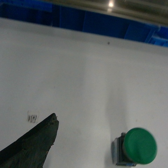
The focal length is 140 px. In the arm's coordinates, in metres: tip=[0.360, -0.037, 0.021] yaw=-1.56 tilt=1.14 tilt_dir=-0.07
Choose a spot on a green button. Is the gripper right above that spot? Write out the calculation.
Green button: pixel (139, 147)
Where the gripper would land: (94, 150)
Error right in the picture ~ 0.037 m
Error up in the picture ~ -0.008 m, after correcting for the viewing angle (in raw pixels, the point is above the landing spot)
Picture right, in the arm's axes = (cos(yaw), sin(yaw)) = (cos(-1.56), sin(-1.56)) = (0.011, -1.000)
Picture up, in the arm's axes = (-sin(yaw), cos(yaw)) = (1.000, 0.011)
Move = error right * picture right + error up * picture up = 0.037 * (0.011, -1.000) + (-0.008) * (1.000, 0.011) = (-0.008, -0.037) m
New position = tip + move = (0.360, -0.037) + (-0.008, -0.037) = (0.352, -0.074) m
Distance to move = sqrt((-0.008)**2 + (-0.037)**2) = 0.038 m
Lined up (within 0.02 m)? 0.038 >= 0.02, so no
